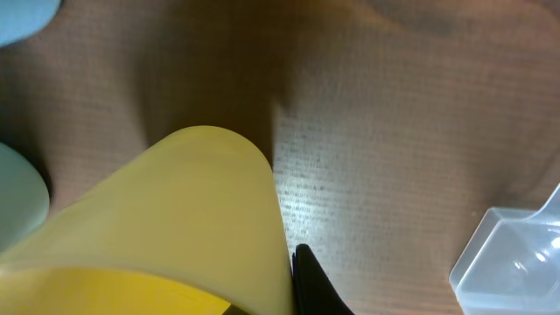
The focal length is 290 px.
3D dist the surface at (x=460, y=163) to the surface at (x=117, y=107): 15.8 cm.
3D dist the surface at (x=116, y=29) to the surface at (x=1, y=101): 6.1 cm.
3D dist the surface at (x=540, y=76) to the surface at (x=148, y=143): 16.9 cm.
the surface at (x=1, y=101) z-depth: 11.6 cm.
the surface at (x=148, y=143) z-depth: 12.6 cm.
